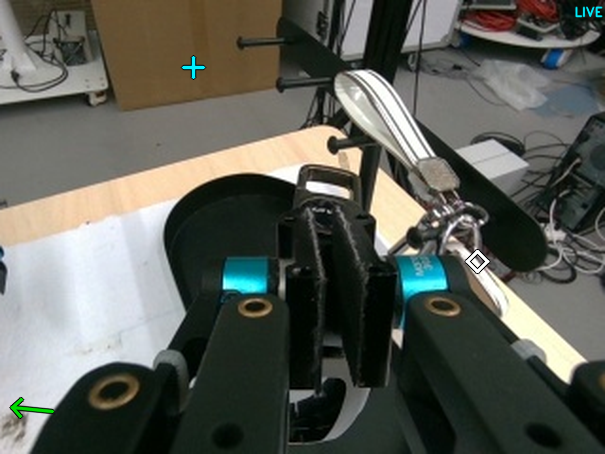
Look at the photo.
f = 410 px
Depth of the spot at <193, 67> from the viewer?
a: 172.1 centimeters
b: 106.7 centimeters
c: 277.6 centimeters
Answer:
a
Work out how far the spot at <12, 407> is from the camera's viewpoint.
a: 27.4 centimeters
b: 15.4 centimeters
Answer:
a
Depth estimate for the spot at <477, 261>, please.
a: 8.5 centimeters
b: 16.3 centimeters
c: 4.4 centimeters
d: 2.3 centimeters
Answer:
b
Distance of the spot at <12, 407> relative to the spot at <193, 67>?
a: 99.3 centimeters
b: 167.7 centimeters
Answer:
b
